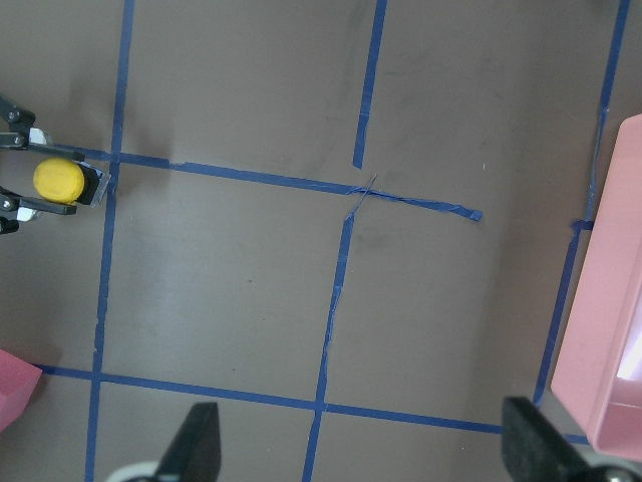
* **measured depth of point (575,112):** 46.2 cm
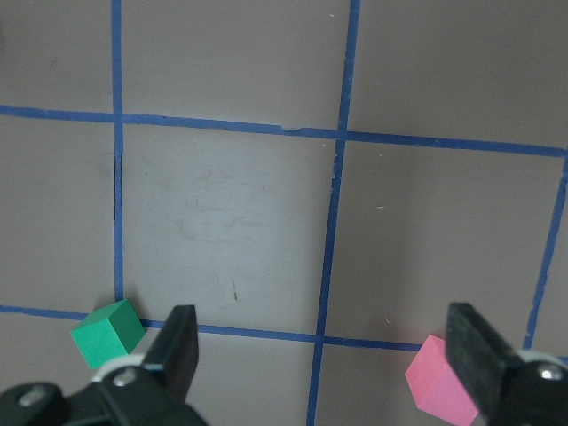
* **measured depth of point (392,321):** 47.1 cm
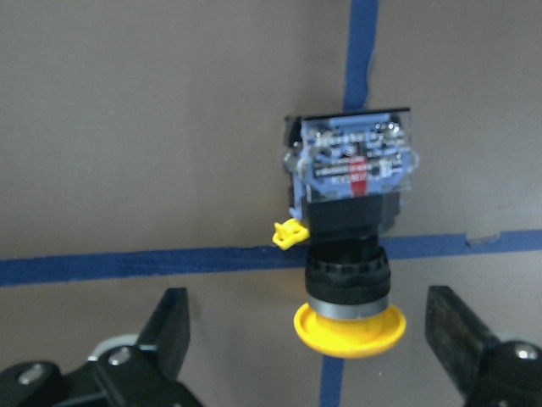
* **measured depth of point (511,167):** 16.7 cm
